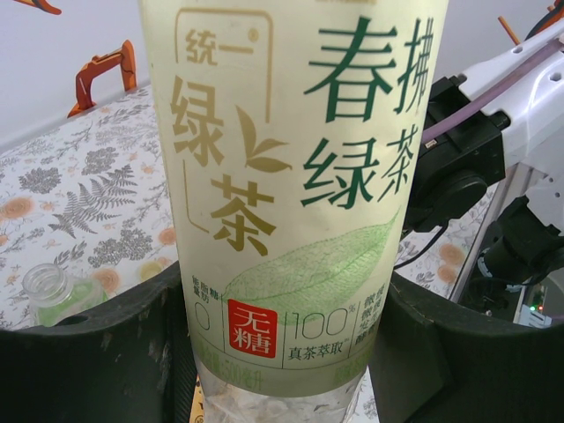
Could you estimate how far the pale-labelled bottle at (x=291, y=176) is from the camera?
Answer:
2.5 inches
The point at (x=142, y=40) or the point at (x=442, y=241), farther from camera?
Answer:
the point at (x=142, y=40)
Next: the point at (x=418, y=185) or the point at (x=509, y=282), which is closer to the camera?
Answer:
the point at (x=418, y=185)
